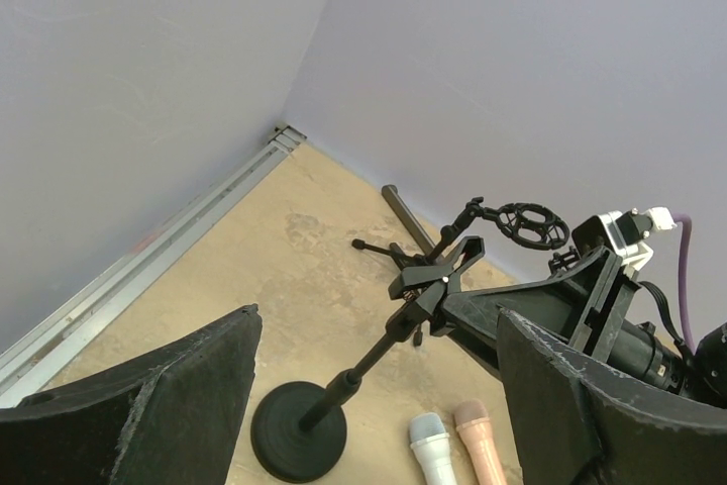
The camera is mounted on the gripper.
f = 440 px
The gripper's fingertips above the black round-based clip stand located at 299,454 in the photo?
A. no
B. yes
B. yes
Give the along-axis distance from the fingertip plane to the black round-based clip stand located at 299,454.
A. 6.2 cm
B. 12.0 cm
A. 6.2 cm
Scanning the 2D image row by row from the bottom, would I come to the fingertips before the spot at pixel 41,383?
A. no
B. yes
A. no
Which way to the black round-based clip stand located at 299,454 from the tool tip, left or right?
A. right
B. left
B. left
